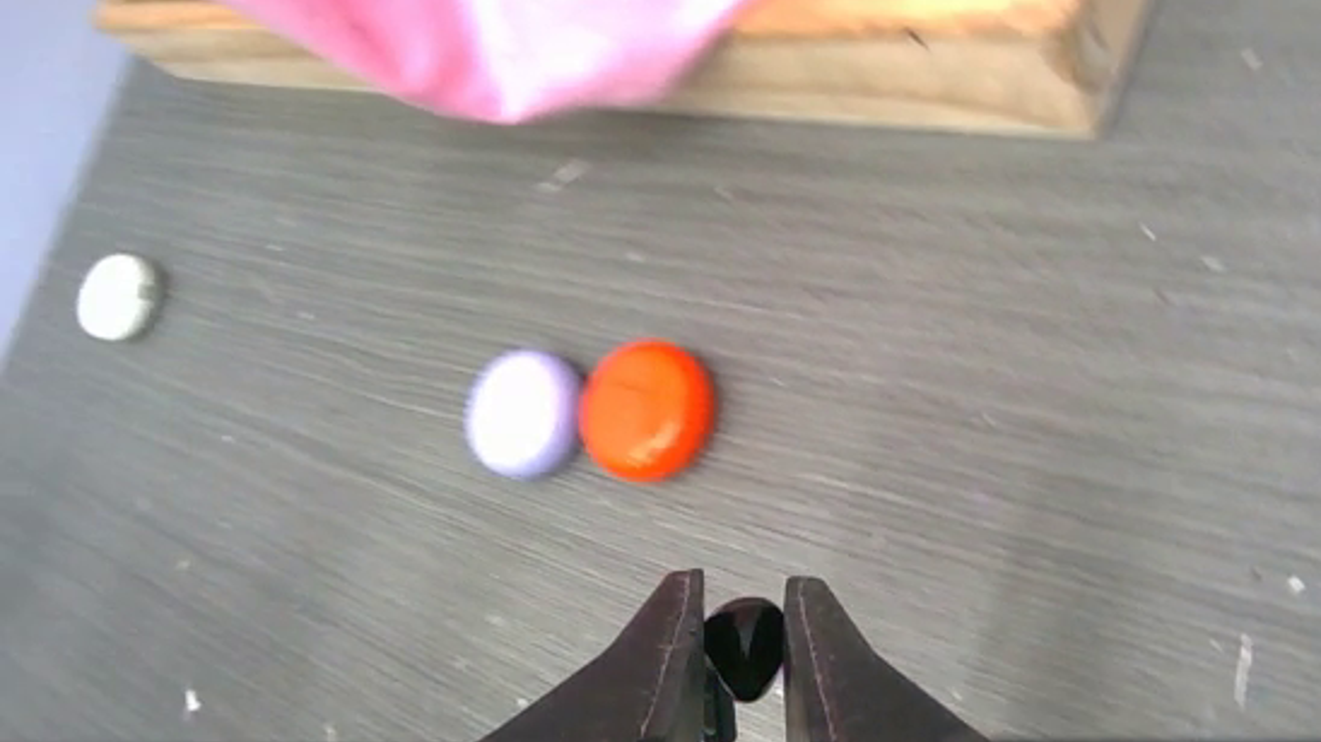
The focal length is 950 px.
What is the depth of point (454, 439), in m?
0.386
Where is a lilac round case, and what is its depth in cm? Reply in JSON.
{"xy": [524, 413], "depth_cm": 34.3}
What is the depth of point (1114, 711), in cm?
24.6
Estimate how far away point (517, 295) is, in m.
0.389
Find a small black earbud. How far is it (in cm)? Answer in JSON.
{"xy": [748, 644], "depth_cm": 15.0}
